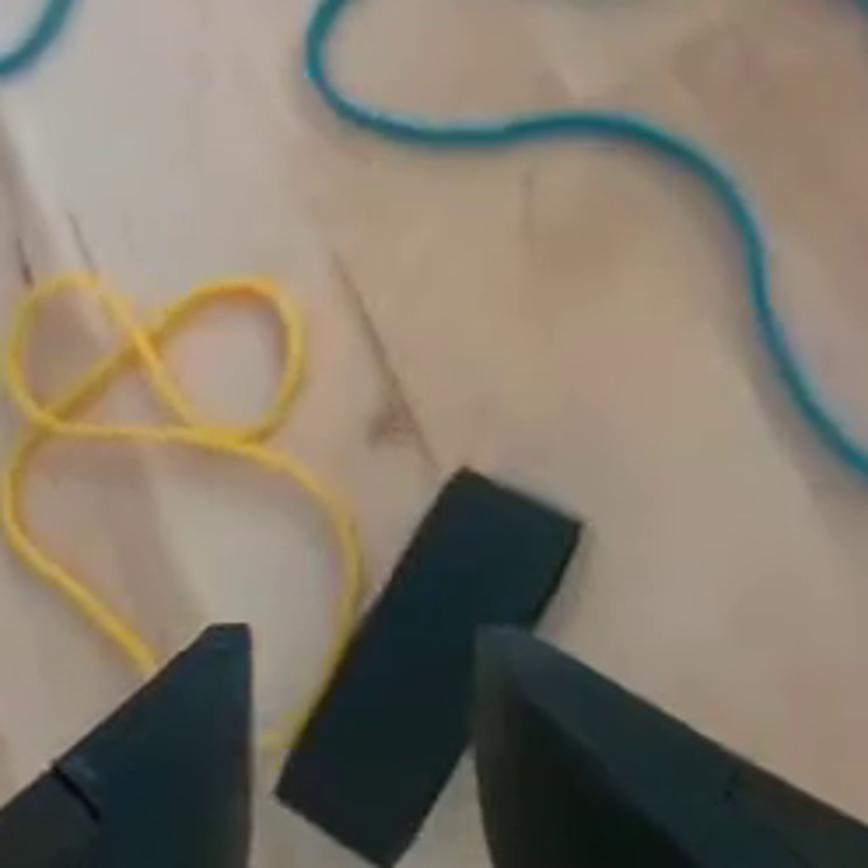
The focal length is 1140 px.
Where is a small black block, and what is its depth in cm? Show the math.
Pixel: (425, 663)
Opposite edges: (329, 832), (522, 494)
Span in the image = sqrt((522 - 329)^2 + (832 - 494)^2) = 389 px
Physical span: about 5.4 cm
Depth = focal length * physical span / span in the image = 1140 * 5.4 / 389 = 15.8 cm
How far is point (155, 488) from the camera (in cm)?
19.4
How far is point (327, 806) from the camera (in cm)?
15.7
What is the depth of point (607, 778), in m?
0.075
